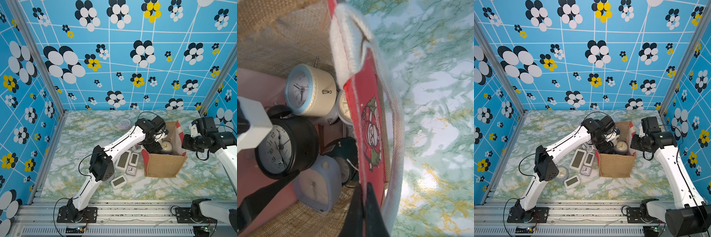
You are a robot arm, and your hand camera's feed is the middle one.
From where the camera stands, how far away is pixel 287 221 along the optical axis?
22.8 cm

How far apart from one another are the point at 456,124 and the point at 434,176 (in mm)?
111

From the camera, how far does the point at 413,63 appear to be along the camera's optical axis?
0.961 ft

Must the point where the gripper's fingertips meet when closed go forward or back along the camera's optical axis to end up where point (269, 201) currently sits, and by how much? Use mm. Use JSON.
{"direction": "forward", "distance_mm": 71}

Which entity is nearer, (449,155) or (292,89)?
(292,89)

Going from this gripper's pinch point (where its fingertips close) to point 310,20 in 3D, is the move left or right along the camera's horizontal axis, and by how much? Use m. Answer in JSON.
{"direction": "left", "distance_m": 0.042}

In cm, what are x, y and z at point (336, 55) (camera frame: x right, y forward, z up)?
(-1.1, 8.0, 3.5)

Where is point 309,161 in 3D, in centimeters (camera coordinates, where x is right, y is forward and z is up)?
(-7.4, 21.3, -6.4)

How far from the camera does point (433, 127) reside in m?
0.281

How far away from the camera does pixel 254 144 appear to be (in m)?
0.115

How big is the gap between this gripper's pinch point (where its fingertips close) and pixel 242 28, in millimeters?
162

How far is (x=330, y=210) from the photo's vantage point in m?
0.244

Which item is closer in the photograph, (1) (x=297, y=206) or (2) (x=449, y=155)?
(1) (x=297, y=206)

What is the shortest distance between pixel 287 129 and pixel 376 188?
0.471 ft

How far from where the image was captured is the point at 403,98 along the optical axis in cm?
29.8

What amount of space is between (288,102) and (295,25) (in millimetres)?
116

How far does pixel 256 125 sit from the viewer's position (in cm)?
10.6

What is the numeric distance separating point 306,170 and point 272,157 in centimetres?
6.1

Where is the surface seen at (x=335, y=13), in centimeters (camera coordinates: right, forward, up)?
(-1.2, 7.6, 5.7)

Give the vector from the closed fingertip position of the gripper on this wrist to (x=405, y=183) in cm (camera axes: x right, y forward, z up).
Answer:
(11.0, 20.2, -8.6)

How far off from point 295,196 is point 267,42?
250 mm

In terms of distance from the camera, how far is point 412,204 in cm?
29.3

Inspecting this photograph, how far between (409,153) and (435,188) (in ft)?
0.273

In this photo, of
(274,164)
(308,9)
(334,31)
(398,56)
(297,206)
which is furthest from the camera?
(398,56)

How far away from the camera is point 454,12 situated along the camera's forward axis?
0.897 feet

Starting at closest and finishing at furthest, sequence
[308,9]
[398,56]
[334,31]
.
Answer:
[334,31], [308,9], [398,56]

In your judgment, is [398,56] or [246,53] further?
[398,56]
